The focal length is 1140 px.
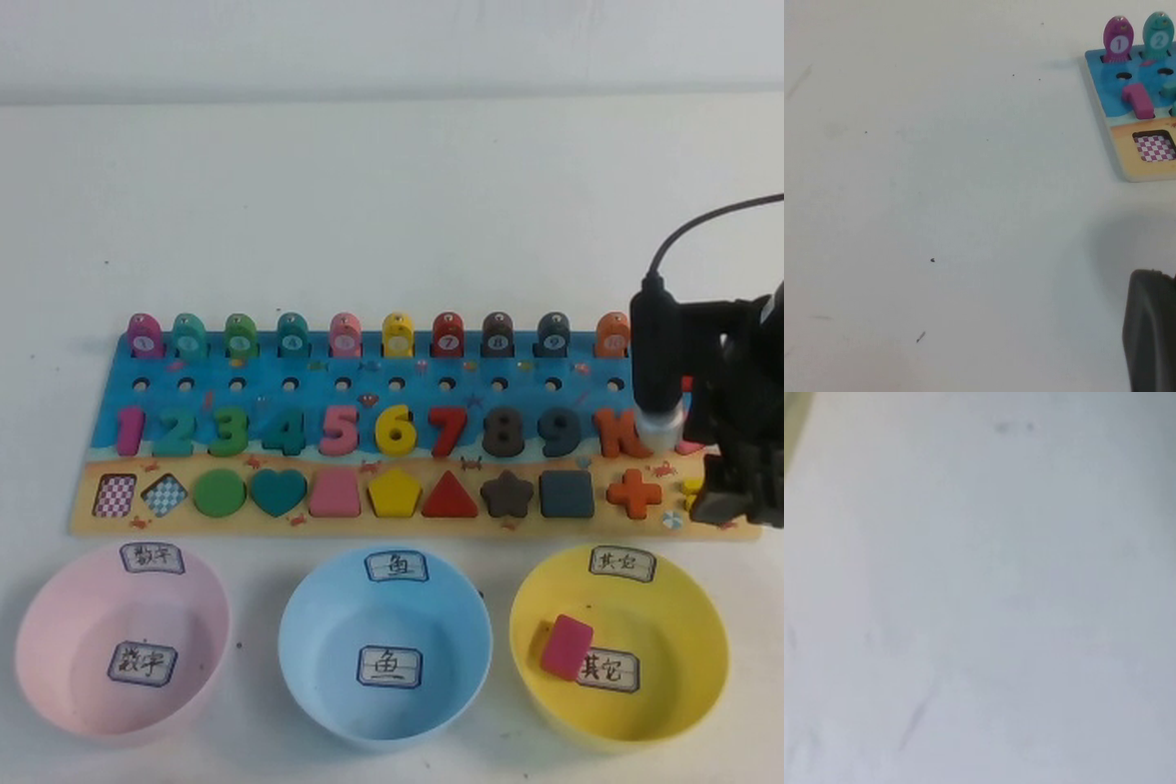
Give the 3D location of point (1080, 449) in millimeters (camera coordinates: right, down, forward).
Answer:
(12, -17, 141)

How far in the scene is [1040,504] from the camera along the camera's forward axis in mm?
143

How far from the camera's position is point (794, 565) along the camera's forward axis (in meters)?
0.147

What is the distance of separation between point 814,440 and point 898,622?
25mm

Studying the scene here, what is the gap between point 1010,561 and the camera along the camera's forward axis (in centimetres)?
14.6

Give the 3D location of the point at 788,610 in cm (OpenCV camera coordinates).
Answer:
(-2.4, 0.3, 14.9)

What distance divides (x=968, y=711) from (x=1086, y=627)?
0.019 meters

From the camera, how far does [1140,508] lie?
143 millimetres

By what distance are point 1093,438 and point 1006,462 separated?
0.037ft

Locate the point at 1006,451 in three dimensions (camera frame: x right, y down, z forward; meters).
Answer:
(0.003, -0.017, 0.142)

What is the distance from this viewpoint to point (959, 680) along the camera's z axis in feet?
0.493

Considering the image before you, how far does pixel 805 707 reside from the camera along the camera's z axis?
15.2 centimetres

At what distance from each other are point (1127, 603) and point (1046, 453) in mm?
22

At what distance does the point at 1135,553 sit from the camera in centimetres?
14.5

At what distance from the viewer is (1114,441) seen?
14.1 centimetres

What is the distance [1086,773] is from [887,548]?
40mm

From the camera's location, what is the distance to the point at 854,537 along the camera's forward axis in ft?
0.478
